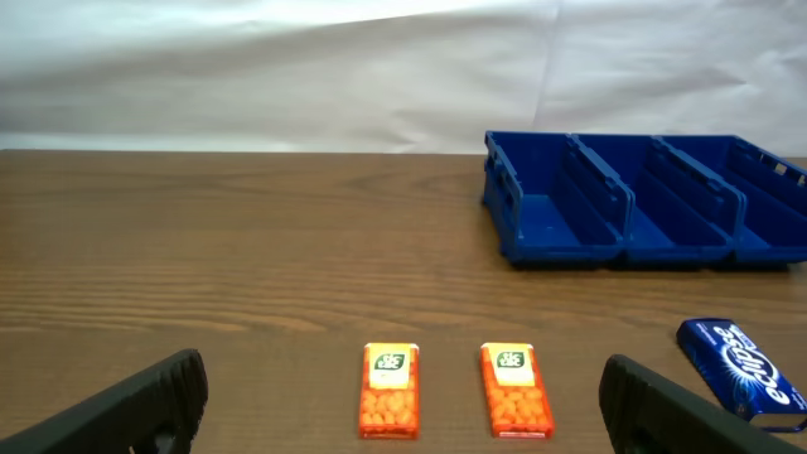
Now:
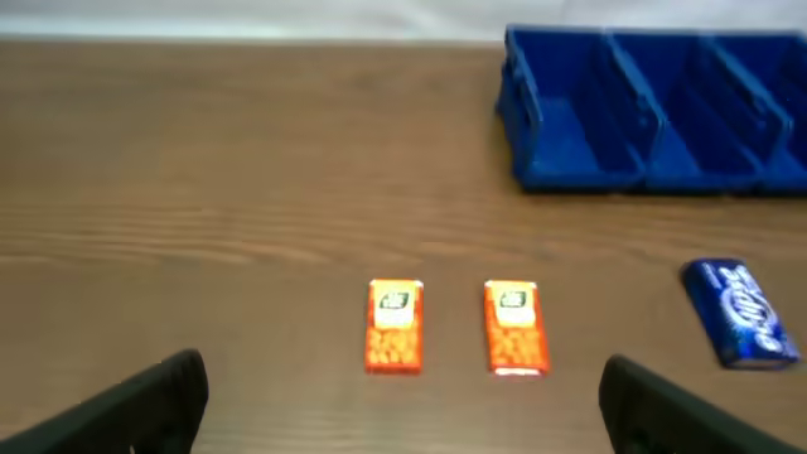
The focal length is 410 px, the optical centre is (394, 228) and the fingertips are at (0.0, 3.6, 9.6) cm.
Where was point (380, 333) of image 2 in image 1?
[375, 396]
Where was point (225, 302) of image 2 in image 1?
[216, 368]
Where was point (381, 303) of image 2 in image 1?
[376, 364]
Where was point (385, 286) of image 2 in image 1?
[380, 349]
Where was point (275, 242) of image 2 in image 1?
[270, 313]
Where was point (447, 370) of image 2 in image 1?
[446, 434]
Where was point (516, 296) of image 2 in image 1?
[514, 357]
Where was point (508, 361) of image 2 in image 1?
[511, 421]
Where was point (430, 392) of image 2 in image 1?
out of view
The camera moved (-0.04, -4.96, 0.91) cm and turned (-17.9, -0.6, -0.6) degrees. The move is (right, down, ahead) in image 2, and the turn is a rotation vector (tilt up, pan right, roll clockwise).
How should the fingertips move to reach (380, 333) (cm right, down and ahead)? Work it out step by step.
Match in image 1: (375, 396)
Lens distortion: small
Corrected for the turn = (375, 396) rotated by (17.9, 0.6, 0.6) degrees = (380, 259)
Disparity in y = 259 − 333 = -74 px
Pixels from centre = 259 − 228 = 31 px
Depth = (focal length × move down − pixels from centre × move ahead) ÷ disparity = (410 × (-4.96) − 31 × 0.91) ÷ (-74) = (-2033.6 − 28.21) ÷ (-74) = -2061.81 ÷ (-74) = 27.9 cm
Right of the camera = (x − centre x) × depth ÷ focal length = (380 − 394) × 27.9 ÷ 410 = -1.0 cm
Down from the camera = (y − centre y) × depth ÷ focal length = (333 − 228) × 27.9 ÷ 410 = 7.1 cm
From the fingertips = (right, down, depth) − fingertips = (-1.0, 7.1, 27.9) − (0.0, 3.6, 9.6) = (-1.0, 3.5, 18.3) cm
Would the fingertips close on that exact spot? no
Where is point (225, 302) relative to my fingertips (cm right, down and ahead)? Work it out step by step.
Match in image 1: (216, 368)
Lens distortion: small
Corrected for the turn = (216, 368) rotated by (17.9, 0.6, 0.6) degrees = (230, 233)
Disparity in y = 233 − 302 = -69 px
Pixels from centre = 233 − 228 = 5 px
Depth = (focal length × move down − pixels from centre × move ahead) ÷ disparity = (410 × (-4.96) − 5 × 0.91) ÷ (-69) = (-2033.6 − 4.55) ÷ (-69) = -2038.15 ÷ (-69) = 29.5 cm
Right of the camera = (x − centre x) × depth ÷ focal length = (225 − 394) × 29.5 ÷ 410 = -12.2 cm
Down from the camera = (y − centre y) × depth ÷ focal length = (302 − 228) × 29.5 ÷ 410 = 5.3 cm
From the fingertips = (right, down, depth) − fingertips = (-12.2, 5.3, 29.5) − (0.0, 3.6, 9.6) = (-12.2, 1.7, 19.9) cm
Would the fingertips close on that exact spot? no
